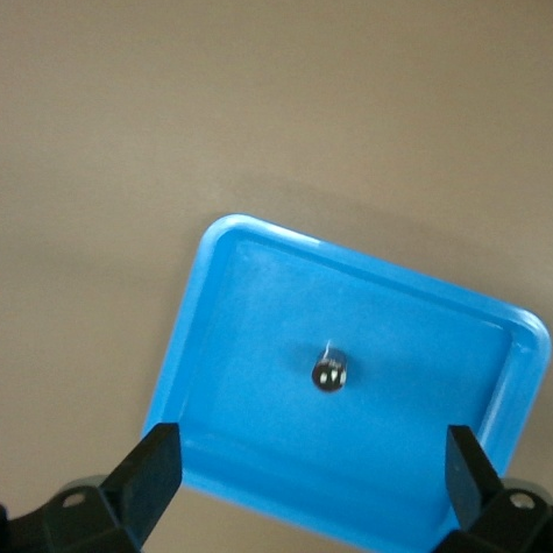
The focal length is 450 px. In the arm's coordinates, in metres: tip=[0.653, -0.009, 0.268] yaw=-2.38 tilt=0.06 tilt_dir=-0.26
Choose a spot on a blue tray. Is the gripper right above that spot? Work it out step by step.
Blue tray: pixel (344, 465)
Going straight down, the gripper lands at: (339, 331)
Gap right in the picture ~ 0.003 m
Gap up in the picture ~ -0.135 m
Picture right, in the arm's axes = (cos(yaw), sin(yaw)) = (cos(-2.38), sin(-2.38)) = (-0.724, -0.690)
Picture up, in the arm's axes = (-sin(yaw), cos(yaw)) = (0.690, -0.724)
Move = gap right * picture right + gap up * picture up = 0.003 * (-0.724, -0.690) + (-0.135) * (0.690, -0.724) = (-0.095, 0.096) m
New position = tip + move = (0.653, -0.009) + (-0.095, 0.096) = (0.558, 0.087) m
Distance to move = sqrt((-0.095)**2 + 0.096**2) = 0.135 m
Lined up (within 0.02 m)? 0.135 >= 0.02, so no
